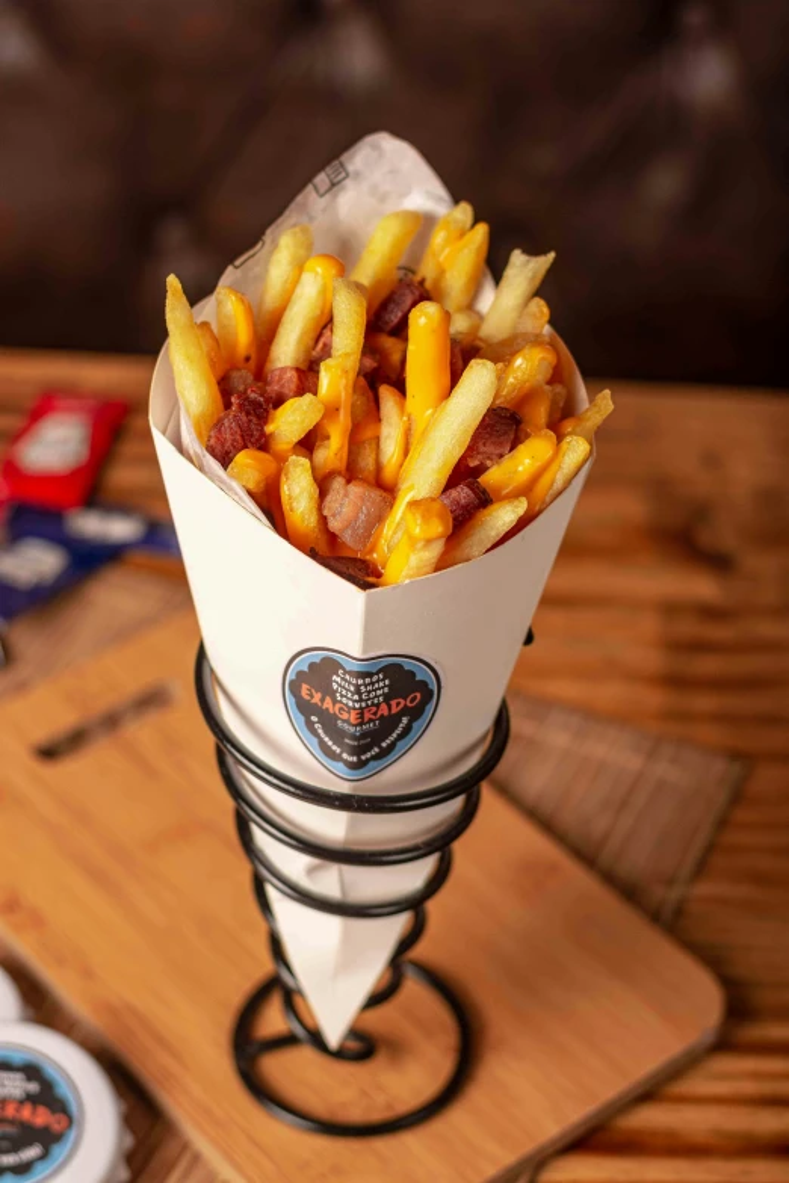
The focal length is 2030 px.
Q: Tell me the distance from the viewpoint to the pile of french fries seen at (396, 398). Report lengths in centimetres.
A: Around 49.6 cm
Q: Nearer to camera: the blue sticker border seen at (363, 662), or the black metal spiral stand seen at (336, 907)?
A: The blue sticker border
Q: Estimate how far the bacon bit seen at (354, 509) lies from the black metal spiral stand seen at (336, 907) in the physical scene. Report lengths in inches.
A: Around 5.0 in
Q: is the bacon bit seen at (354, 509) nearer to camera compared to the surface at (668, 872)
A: Yep
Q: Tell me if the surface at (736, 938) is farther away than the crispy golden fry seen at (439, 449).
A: Yep
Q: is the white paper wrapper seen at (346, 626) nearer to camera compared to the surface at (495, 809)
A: Yep
